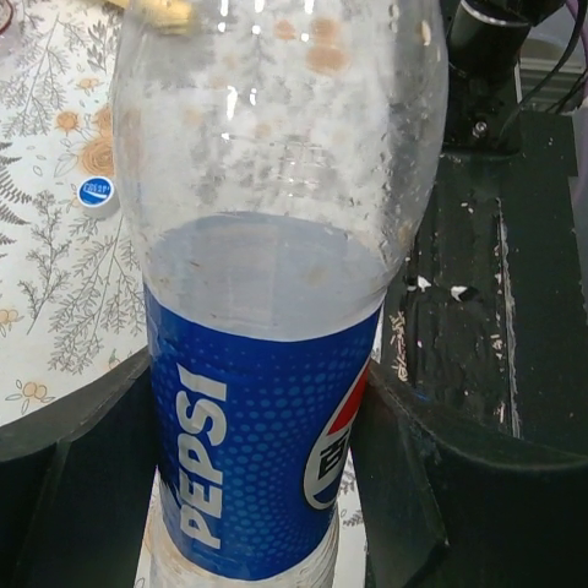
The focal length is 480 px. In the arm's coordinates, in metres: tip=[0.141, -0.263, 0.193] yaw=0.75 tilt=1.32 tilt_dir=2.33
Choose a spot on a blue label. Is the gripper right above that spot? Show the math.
Blue label: at (257, 413)
Going straight down, the gripper lands at: (255, 356)
Gap right in the picture ≈ 0.002 m
Gap up in the picture ≈ -0.028 m
Picture right, in the arm's axes = (cos(yaw), sin(yaw)) = (cos(0.75), sin(0.75)) = (0.732, 0.682)
Picture up, in the arm's axes = (-sin(yaw), cos(yaw)) = (-0.682, 0.732)
Move = gap right × picture right + gap up × picture up = 0.002 × (0.732, 0.682) + (-0.028) × (-0.682, 0.732) = (0.021, -0.019) m
New position = tip + move = (0.141, -0.263) + (0.021, -0.019) = (0.162, -0.282) m
Distance to move = √(0.021² + (-0.019)²) = 0.028 m
Lined up (within 0.02 m)? 0.028 ≥ 0.02, so no
